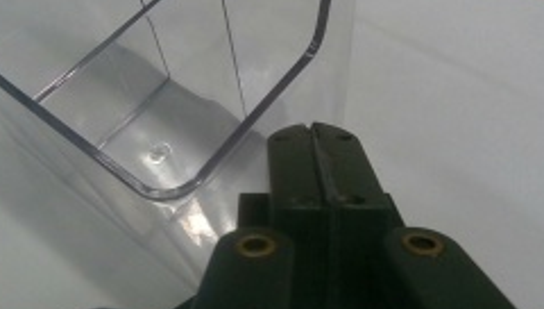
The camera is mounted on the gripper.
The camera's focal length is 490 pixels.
Q: Tell me which of the spot at pixel (85, 273) and the spot at pixel (531, 78) is more distant from the lens.
A: The spot at pixel (531, 78).
Q: How far is the spot at pixel (313, 244) from the spot at pixel (85, 273) (mm)?
A: 115mm.
Q: I need to know: is the spot at pixel (313, 244) over 110mm from the camera?
A: No.
Q: How far into the scene is the spot at pixel (200, 144), counting from the camera (mm)?
A: 190mm.
